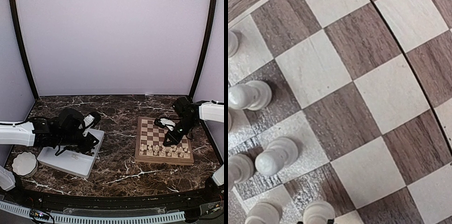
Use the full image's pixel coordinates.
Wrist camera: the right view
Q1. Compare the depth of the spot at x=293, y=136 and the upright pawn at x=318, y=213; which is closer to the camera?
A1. the upright pawn at x=318, y=213

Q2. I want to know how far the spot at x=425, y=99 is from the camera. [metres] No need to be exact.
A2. approximately 0.12 m

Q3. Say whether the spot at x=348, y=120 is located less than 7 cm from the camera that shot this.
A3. no

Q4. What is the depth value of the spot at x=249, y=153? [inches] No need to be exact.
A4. approximately 5 in

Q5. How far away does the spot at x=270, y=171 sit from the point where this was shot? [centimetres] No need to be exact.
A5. approximately 10 cm

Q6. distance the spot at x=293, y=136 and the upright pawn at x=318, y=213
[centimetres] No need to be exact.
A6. approximately 4 cm

